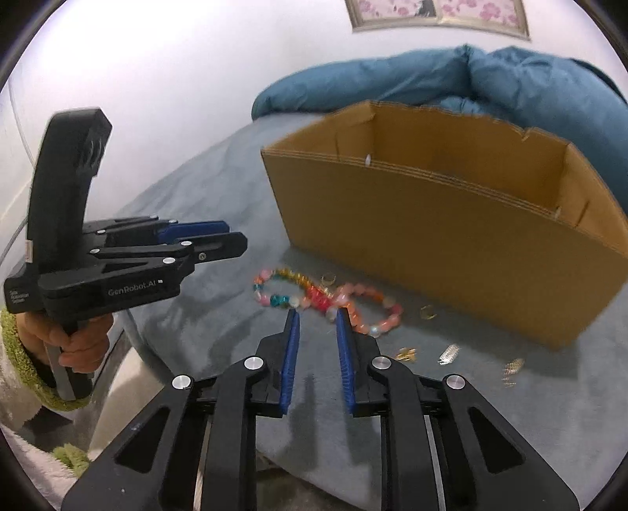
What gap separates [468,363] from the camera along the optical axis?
13.7 cm

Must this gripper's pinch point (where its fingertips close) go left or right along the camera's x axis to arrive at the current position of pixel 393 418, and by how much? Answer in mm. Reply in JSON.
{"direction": "right", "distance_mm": 18}

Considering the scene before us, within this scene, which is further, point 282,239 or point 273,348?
point 282,239

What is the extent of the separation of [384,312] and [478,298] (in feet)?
0.246

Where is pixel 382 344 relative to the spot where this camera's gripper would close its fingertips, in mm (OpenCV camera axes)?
(44, 27, 37)

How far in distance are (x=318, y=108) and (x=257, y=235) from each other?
0.627 metres

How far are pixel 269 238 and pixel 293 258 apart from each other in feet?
0.169

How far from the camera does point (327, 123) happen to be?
0.240 metres

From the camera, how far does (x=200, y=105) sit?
1177 millimetres

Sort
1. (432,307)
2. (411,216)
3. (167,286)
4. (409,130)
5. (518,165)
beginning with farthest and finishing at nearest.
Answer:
(409,130)
(518,165)
(432,307)
(411,216)
(167,286)

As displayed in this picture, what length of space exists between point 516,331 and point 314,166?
195mm

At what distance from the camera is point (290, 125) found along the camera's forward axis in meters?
0.655

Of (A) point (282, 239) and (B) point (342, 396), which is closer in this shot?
(B) point (342, 396)

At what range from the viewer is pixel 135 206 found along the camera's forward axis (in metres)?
0.473

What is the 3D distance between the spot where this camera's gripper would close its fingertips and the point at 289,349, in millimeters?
46

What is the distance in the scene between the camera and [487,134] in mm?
217

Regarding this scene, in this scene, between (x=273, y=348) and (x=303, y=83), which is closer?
(x=273, y=348)

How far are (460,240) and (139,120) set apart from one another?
5.086 feet

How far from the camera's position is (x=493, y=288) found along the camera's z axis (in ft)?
0.415

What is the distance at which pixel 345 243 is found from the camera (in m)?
0.195

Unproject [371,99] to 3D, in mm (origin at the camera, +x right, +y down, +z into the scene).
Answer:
(145, -452, 566)

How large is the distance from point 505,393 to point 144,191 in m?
0.839

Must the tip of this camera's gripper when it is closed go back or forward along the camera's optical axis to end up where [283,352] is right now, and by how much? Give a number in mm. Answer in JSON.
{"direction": "back", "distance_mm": 46}

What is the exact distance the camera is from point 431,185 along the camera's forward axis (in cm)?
11.1

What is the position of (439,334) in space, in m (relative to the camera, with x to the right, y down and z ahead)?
(0.090, 0.058, 0.160)

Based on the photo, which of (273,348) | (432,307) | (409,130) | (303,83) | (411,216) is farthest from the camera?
(303,83)

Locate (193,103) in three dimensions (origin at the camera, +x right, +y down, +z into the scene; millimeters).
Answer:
(-807, -976, 1130)
